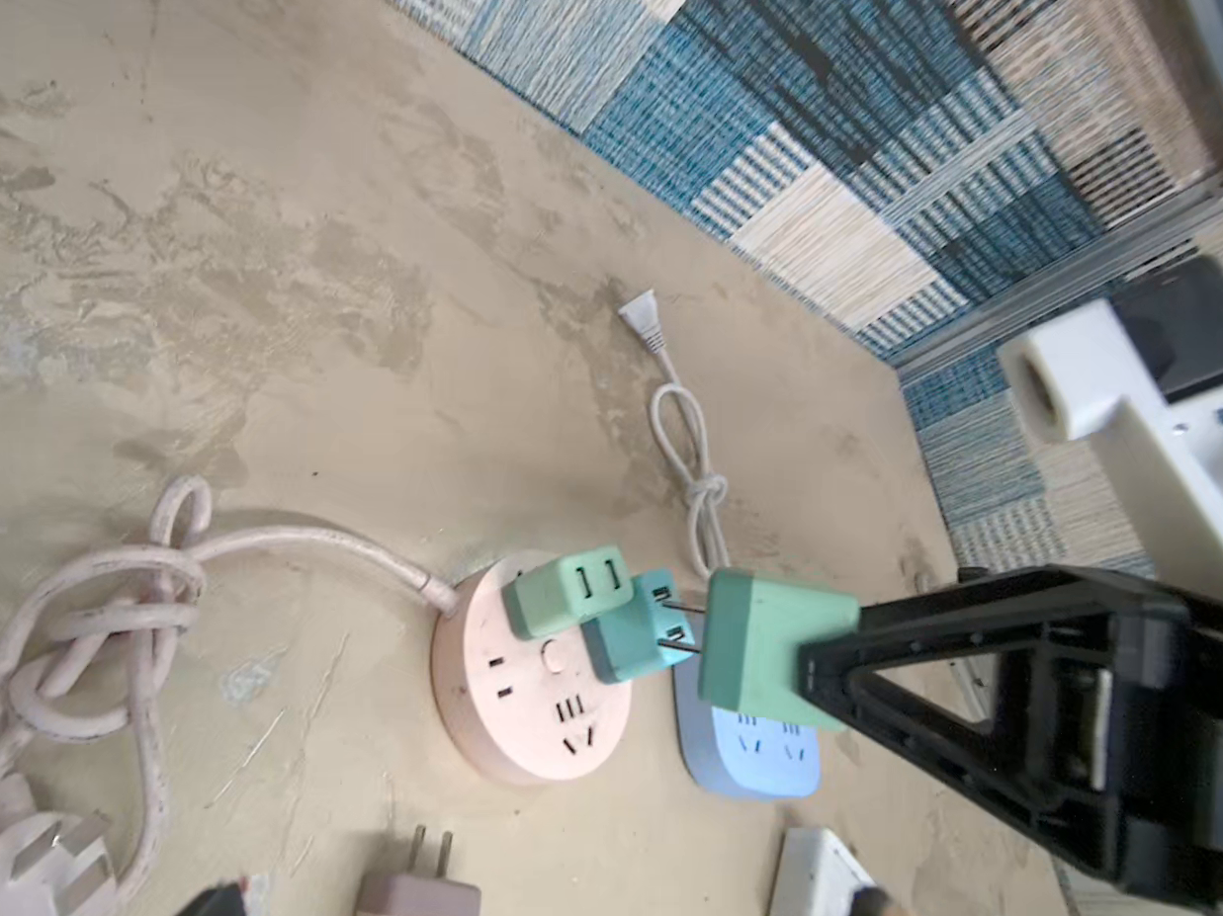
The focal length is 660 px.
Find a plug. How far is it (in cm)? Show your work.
Pixel: (574, 589)
Endpoints: (507, 613), (627, 570)
Apparent size = √((627 - 507)² + (613 - 570)²) = 127 px
Actual size ≈ 5.8 cm
Distance = focal length × actual size / apparent size = 660 × 5.8 / 127 = 30.1 cm
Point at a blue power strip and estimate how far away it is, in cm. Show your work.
Pixel: (752, 757)
Endpoints: (675, 706), (813, 792)
Apparent size = √((813 - 675)² + (792 - 706)²) = 163 px
Actual size ≈ 9.7 cm
Distance = focal length × actual size / apparent size = 660 × 9.7 / 163 = 39.3 cm
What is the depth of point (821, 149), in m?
0.64
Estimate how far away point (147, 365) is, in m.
0.28
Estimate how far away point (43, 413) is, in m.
0.25
